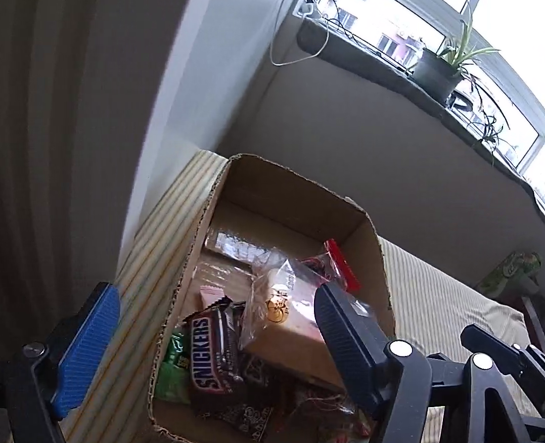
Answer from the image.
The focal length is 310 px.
Of pixel (218,321) and pixel (32,280), the camera is farther from pixel (32,280).
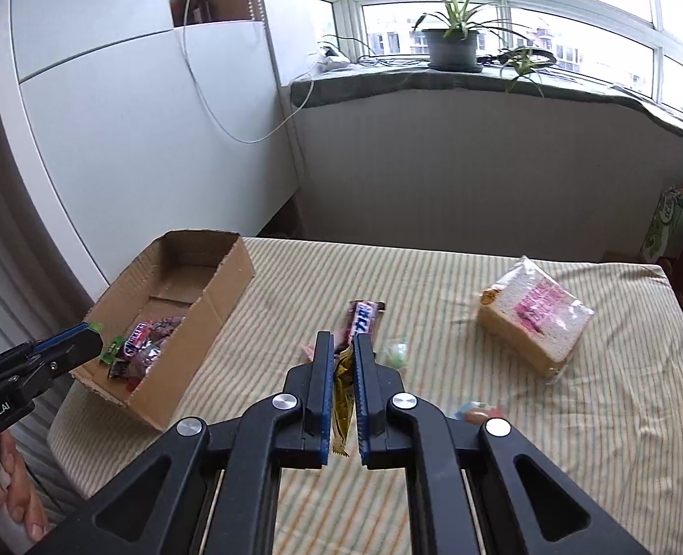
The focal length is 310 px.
Of pixel (383,488) and pixel (92,170), the camera is farther from pixel (92,170).
